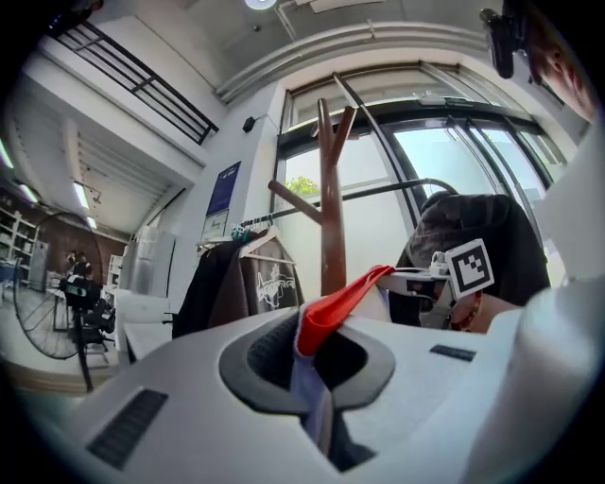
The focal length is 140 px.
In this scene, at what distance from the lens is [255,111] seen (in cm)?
140.6

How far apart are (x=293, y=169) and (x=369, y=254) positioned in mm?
1026

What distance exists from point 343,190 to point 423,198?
535 millimetres

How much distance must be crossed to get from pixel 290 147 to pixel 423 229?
54.01 inches

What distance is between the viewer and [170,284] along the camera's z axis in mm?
1118

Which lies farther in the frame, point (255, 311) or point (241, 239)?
point (241, 239)

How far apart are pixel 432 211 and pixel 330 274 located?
442mm

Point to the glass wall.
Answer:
(444, 160)

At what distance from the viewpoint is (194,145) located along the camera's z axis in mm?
1339

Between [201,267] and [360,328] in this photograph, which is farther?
[201,267]

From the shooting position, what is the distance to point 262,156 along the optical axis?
1065 millimetres

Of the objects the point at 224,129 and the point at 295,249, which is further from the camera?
the point at 224,129

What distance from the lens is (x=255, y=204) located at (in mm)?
933

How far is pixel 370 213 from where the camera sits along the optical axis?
87.5 centimetres

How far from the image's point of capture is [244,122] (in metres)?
1.406

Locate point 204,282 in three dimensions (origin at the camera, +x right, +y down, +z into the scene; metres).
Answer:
(-0.278, 0.122, 0.363)

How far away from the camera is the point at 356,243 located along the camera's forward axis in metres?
0.860

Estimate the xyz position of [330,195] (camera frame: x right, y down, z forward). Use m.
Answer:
(0.044, -0.067, 0.202)
